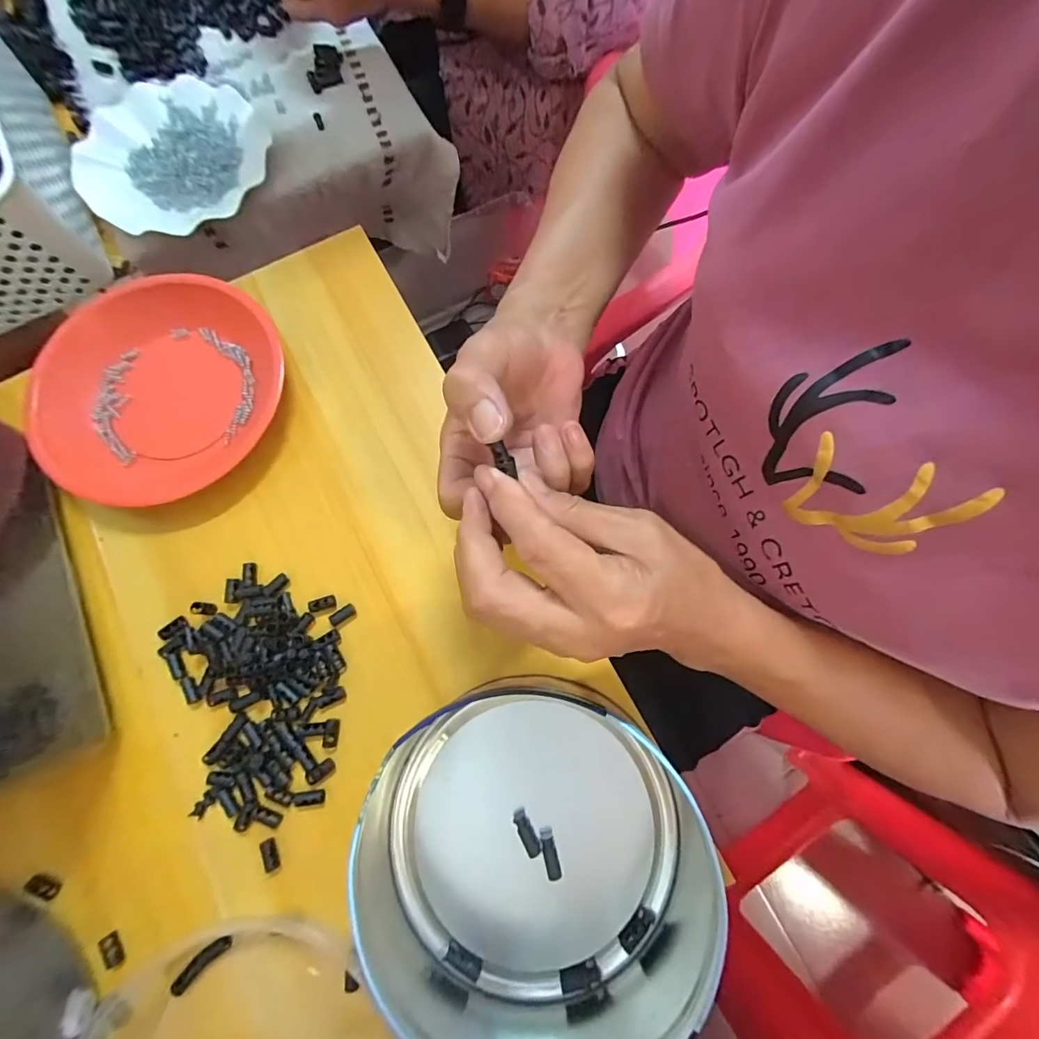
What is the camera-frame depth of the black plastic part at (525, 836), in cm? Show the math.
Edges: (515, 809), (537, 856)
Actual size across the line of sight ≈ 3.4 cm
Size in pixels = √((537 − 515)² + (856 − 809)²) = 52 px
Focal length ≈ 460 px
Distance = focal length × actual size / size in pixels = 460 × 3.4 / 52 = 30.1 cm
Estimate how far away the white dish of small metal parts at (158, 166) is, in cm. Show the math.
Edges: (70, 155), (266, 155)
Actual size across the line of sight ≈ 20.1 cm
Size in pixels = 266 − 70 = 196 px
Distance = focal length × actual size / size in pixels = 460 × 20.1 / 196 = 47.2 cm
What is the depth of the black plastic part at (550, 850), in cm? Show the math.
Edges: (543, 827), (557, 881)
Actual size across the line of sight ≈ 3.6 cm
Size in pixels = √((557 − 543)² + (881 − 827)²) = 56 px
Distance = focal length × actual size / size in pixels = 460 × 3.6 / 56 = 29.6 cm
